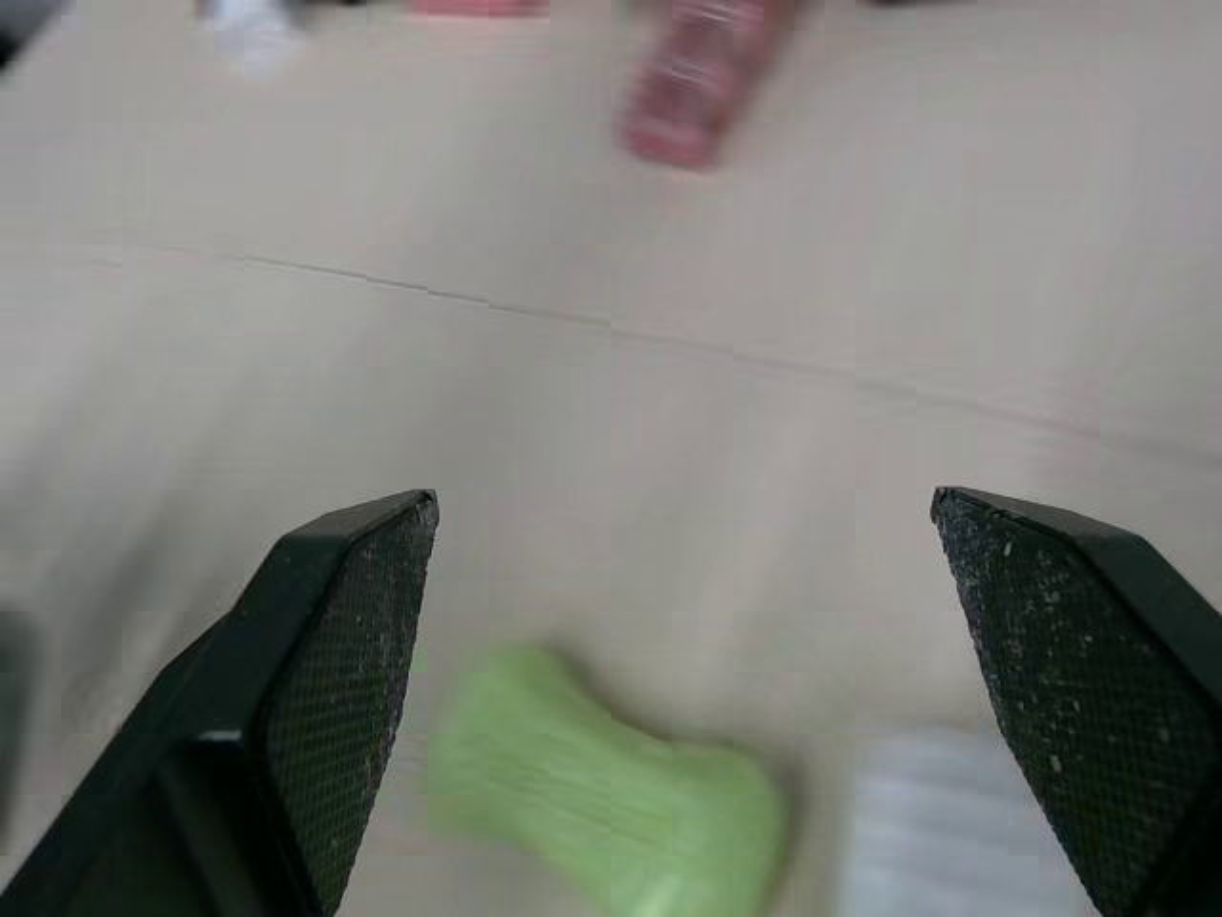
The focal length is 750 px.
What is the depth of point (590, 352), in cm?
24.8
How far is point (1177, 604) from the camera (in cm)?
6.4
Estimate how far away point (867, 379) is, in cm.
20.2
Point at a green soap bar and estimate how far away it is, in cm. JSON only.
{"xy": [663, 830], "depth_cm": 15.5}
